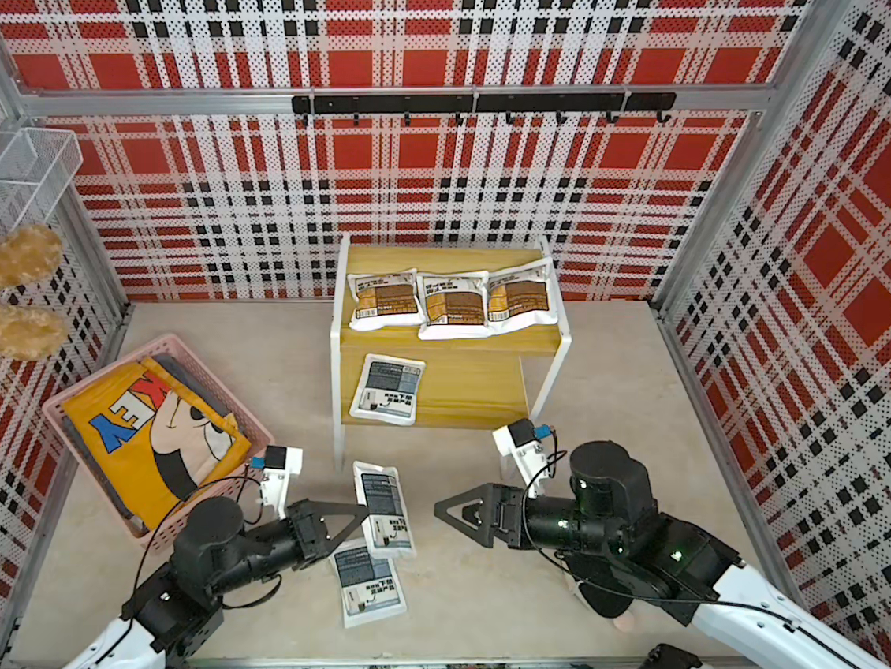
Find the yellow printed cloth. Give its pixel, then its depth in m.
(160, 439), 0.949 m
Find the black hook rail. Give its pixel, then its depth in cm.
(455, 104), 91.4 cm
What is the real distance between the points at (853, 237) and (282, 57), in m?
0.86
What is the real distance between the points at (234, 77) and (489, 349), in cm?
59.0
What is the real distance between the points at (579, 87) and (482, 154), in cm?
18.3
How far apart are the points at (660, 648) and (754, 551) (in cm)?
35.7
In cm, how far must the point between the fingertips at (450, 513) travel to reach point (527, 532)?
10.6
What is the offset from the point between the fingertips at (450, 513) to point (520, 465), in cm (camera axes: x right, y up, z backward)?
7.3, 6.8, 4.7
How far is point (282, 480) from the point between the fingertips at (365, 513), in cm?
11.2
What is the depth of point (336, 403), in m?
0.81
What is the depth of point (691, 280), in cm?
118.4
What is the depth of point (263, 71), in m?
0.90
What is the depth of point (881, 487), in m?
0.76
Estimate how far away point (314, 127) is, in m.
0.98
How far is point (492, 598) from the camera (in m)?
0.87
